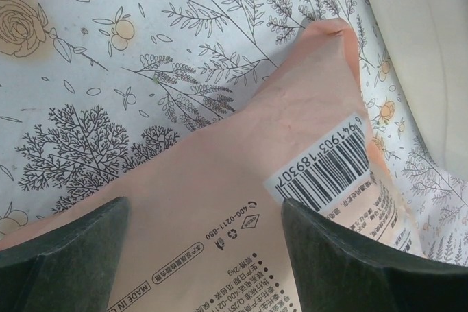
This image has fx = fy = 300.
State the distance between the gripper fingertips and the peach-pink litter bag at pixel [203, 275].
Answer:
0.03 meters.
